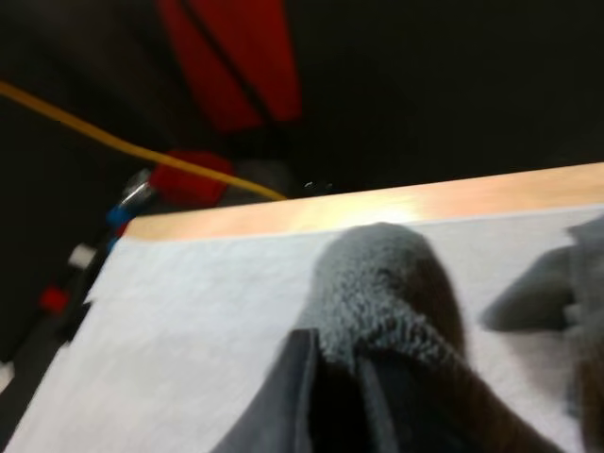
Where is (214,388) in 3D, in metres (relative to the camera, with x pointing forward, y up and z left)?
(0.644, -0.171, 0.105)

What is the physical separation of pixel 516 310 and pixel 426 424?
447mm

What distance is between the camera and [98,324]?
2.726 feet

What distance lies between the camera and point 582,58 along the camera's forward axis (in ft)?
2.947

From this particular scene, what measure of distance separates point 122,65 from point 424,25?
65.8 centimetres

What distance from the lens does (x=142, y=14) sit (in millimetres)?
1271

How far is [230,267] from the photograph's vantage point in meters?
0.757

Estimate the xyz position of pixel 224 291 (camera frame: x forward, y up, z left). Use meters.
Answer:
(0.735, -0.072, 0.109)

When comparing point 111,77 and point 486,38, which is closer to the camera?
point 486,38

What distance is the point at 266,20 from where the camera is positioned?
121.7 centimetres

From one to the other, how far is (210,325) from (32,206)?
573 millimetres

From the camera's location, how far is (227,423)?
60.6 centimetres

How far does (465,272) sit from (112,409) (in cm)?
45.4

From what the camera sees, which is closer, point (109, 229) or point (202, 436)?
point (202, 436)

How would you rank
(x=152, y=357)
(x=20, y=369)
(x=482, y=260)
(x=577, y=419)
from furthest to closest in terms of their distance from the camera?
(x=20, y=369)
(x=152, y=357)
(x=482, y=260)
(x=577, y=419)

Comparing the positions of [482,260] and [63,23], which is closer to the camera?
[482,260]

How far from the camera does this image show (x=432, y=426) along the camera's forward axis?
7.8 cm

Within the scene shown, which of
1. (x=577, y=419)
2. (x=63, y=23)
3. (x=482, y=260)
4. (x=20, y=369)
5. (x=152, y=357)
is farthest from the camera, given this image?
(x=63, y=23)

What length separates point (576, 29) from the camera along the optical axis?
34.04 inches

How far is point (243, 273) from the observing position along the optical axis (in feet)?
2.422

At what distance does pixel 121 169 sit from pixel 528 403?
1.064 m

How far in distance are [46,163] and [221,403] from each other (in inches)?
28.56

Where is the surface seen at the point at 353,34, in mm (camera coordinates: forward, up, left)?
(1078, 375, -83)
